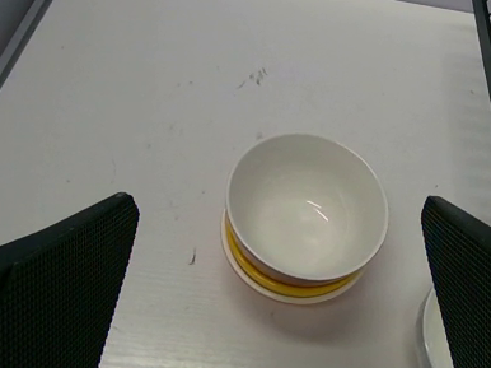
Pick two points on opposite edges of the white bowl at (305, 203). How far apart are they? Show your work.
True size ≈ 11.3 cm
Edges: (227, 209), (387, 209)
Size in pixels = 387 − 227 = 160 px
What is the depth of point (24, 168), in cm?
44.3
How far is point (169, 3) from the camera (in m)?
0.59
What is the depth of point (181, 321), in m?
0.38
